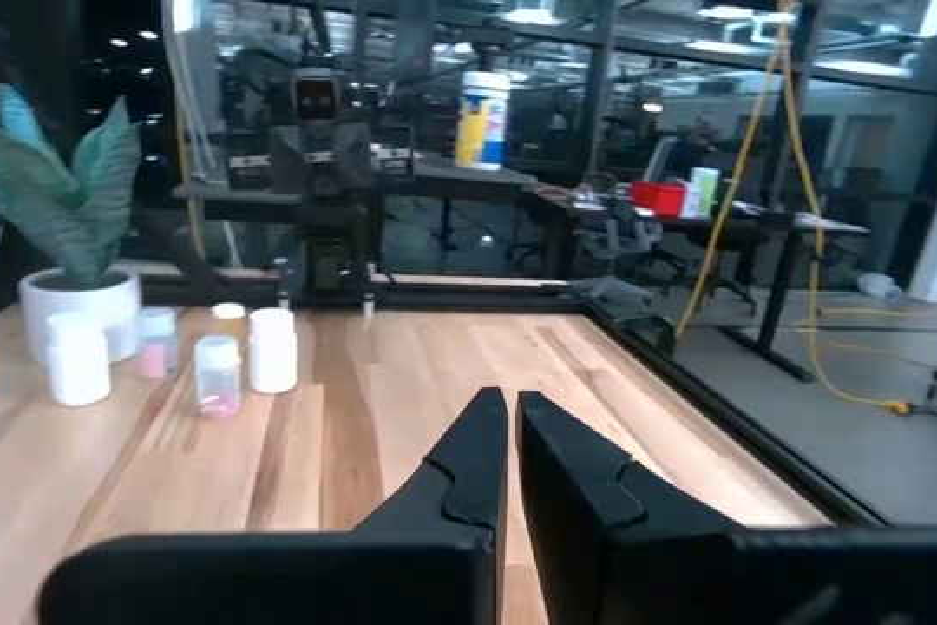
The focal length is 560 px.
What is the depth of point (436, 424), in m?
0.485
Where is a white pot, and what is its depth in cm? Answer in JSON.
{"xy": [110, 302], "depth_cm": 51.7}
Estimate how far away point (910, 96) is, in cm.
397.3
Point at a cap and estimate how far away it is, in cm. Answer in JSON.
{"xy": [217, 348], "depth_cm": 45.2}
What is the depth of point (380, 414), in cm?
49.3
